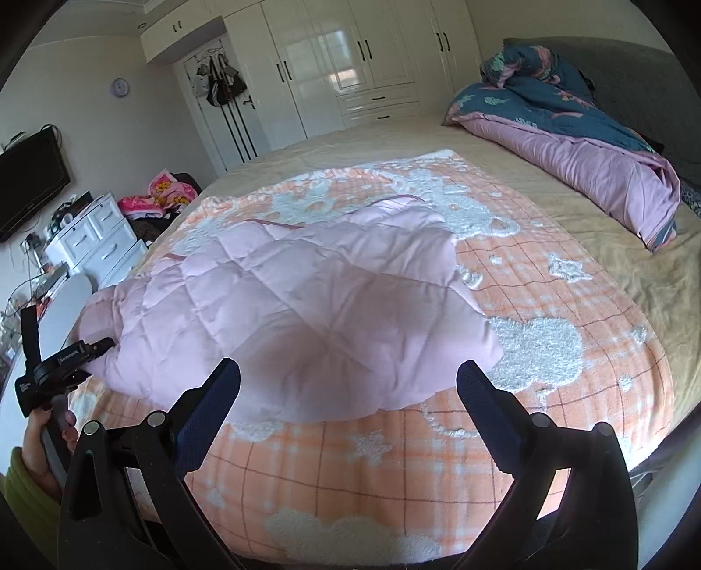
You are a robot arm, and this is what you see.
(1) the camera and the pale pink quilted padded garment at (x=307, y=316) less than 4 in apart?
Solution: No
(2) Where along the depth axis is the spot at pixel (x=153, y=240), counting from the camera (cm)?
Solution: I'd say 145.5 cm.
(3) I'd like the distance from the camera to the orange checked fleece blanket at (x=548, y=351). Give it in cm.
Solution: It's 20.3 cm away.
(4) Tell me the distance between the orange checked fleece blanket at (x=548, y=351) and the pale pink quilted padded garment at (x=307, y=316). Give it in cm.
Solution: Roughly 23.3 cm.
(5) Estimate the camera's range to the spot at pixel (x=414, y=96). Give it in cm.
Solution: Maybe 211.1 cm.
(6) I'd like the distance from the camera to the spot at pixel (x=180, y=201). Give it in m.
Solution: The depth is 1.913 m.
